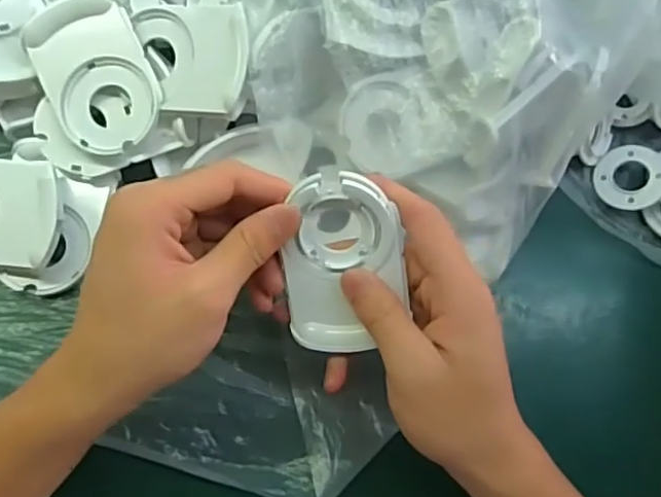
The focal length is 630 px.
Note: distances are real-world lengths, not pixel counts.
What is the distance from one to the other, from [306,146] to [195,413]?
0.523 ft

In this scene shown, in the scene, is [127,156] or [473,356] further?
[127,156]

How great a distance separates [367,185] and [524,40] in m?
0.12

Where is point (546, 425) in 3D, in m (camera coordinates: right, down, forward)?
(0.131, 0.107, 0.377)

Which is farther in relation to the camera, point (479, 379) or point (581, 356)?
point (581, 356)

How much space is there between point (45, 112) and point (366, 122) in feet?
0.57

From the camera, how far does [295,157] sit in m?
0.36

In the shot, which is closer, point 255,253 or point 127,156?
point 255,253

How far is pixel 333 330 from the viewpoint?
30.2 centimetres

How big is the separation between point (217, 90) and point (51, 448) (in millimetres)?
188

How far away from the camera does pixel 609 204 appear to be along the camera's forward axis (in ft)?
1.33

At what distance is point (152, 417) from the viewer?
0.34 metres

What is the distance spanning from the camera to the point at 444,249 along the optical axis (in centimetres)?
27.1

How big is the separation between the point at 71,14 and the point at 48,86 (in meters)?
0.04

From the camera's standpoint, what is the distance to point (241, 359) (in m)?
0.35

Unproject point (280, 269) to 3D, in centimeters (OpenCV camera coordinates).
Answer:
(-2.3, 1.0, 29.8)

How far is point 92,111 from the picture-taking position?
354 millimetres

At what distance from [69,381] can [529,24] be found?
270 millimetres

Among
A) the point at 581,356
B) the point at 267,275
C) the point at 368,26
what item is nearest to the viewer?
the point at 267,275

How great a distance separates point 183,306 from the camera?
0.25 meters

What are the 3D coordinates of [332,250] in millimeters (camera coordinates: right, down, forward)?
(1, 1, 295)

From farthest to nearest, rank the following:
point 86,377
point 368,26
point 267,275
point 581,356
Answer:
point 581,356 → point 368,26 → point 267,275 → point 86,377

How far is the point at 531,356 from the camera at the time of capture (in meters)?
0.38
